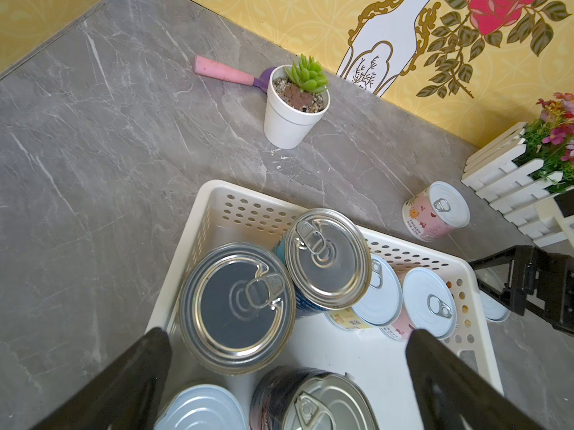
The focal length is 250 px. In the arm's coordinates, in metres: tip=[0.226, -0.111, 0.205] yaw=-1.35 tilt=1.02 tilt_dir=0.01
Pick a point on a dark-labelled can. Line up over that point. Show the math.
Dark-labelled can: at (308, 399)
Going straight down, the gripper lands at: (241, 347)
Error right in the image ≈ 0.049 m
Error up in the image ≈ -0.028 m
Image right, in the arm's axes = (cos(yaw), sin(yaw)) = (cos(-1.35), sin(-1.35)) = (0.219, -0.976)
Image up, in the arm's axes = (-sin(yaw), cos(yaw)) = (0.976, 0.219)
Move = error right × image right + error up × image up = 0.049 × (0.219, -0.976) + (-0.028) × (0.976, 0.219) = (-0.017, -0.054) m
Goal = tip + move = (0.226, -0.111) + (-0.017, -0.054) = (0.209, -0.165) m
Distance to move = √((-0.017)² + (-0.054)²) = 0.057 m
Lined up already (within 0.02 m)? 0.057 ≥ 0.02, so no
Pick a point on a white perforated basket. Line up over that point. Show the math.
White perforated basket: at (233, 214)
Going straight down, the gripper lands at: (241, 347)
Error right in the image ≈ -0.008 m
Error up in the image ≈ 0.126 m
Image right, in the arm's axes = (cos(yaw), sin(yaw)) = (cos(-1.35), sin(-1.35)) = (0.219, -0.976)
Image up, in the arm's axes = (-sin(yaw), cos(yaw)) = (0.976, 0.219)
Move = error right × image right + error up × image up = -0.008 × (0.219, -0.976) + 0.126 × (0.976, 0.219) = (0.121, 0.035) m
Goal = tip + move = (0.226, -0.111) + (0.121, 0.035) = (0.347, -0.076) m
Distance to move = √(0.121² + 0.035²) = 0.126 m
Lined up already (within 0.02 m)? 0.126 ≥ 0.02, so no
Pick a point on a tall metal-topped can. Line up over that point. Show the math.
Tall metal-topped can: at (323, 251)
Going straight down, the gripper lands at: (241, 347)
Error right in the image ≈ 0.067 m
Error up in the image ≈ 0.071 m
Image right, in the arm's axes = (cos(yaw), sin(yaw)) = (cos(-1.35), sin(-1.35)) = (0.219, -0.976)
Image up, in the arm's axes = (-sin(yaw), cos(yaw)) = (0.976, 0.219)
Move = error right × image right + error up × image up = 0.067 × (0.219, -0.976) + 0.071 × (0.976, 0.219) = (0.084, -0.050) m
Goal = tip + move = (0.226, -0.111) + (0.084, -0.050) = (0.310, -0.161) m
Distance to move = √(0.084² + (-0.050)²) = 0.098 m
Lined up already (within 0.02 m)? 0.098 ≥ 0.02, so no
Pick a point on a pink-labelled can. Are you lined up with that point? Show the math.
Pink-labelled can: at (435, 212)
Going straight down, the gripper lands at: (241, 347)
Error right in the image ≈ 0.287 m
Error up in the image ≈ 0.167 m
Image right, in the arm's axes = (cos(yaw), sin(yaw)) = (cos(-1.35), sin(-1.35)) = (0.219, -0.976)
Image up, in the arm's axes = (-sin(yaw), cos(yaw)) = (0.976, 0.219)
Move = error right × image right + error up × image up = 0.287 × (0.219, -0.976) + 0.167 × (0.976, 0.219) = (0.226, -0.244) m
Goal = tip + move = (0.226, -0.111) + (0.226, -0.244) = (0.452, -0.355) m
Distance to move = √(0.226² + (-0.244)²) = 0.333 m
Lined up (within 0.02 m)? 0.333 ≥ 0.02, so no
